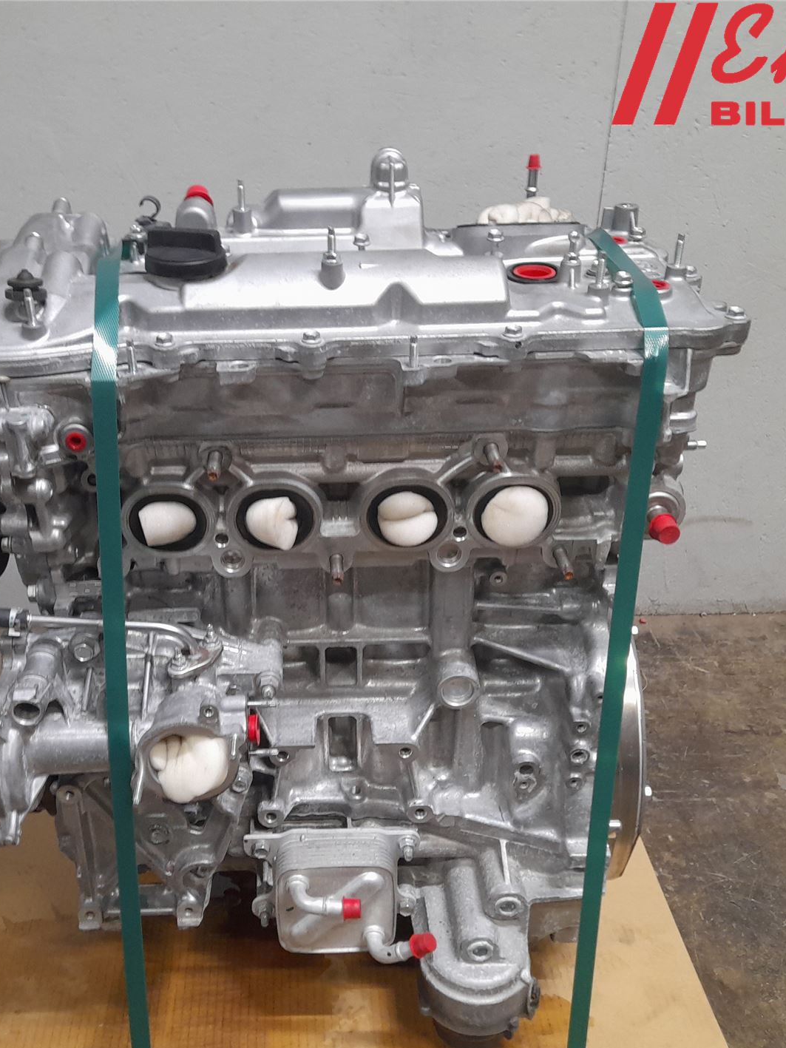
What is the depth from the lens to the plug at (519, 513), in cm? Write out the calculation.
Opposite edges: (479, 516), (550, 516)
Physical span across the line of sight ≈ 5.1 cm
Span in the image = 550 − 479 = 71 px
Focal length ≈ 1090 px
Depth = focal length × physical span / span in the image = 1090 × 5.1 / 71 = 78.3 cm
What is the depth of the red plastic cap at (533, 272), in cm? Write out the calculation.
Opposite edges: (509, 273), (557, 271)
Physical span across the line of sight ≈ 3.5 cm
Span in the image = √((557 − 509)² + (273 − 271)²) = 48 px
Depth = focal length × physical span / span in the image = 1090 × 3.5 / 48 = 79.5 cm
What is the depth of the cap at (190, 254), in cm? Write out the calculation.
Opposite edges: (143, 254), (227, 261)
Physical span across the line of sight ≈ 6.1 cm
Span in the image = √((227 − 143)² + (261 − 254)²) = 84 px
Depth = focal length × physical span / span in the image = 1090 × 6.1 / 84 = 79.2 cm
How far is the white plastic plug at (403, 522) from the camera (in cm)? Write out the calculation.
Opposite edges: (376, 518), (438, 518)
Physical span across the line of sight ≈ 4.5 cm
Span in the image = 438 − 376 = 62 px
Depth = focal length × physical span / span in the image = 1090 × 4.5 / 62 = 79.1 cm
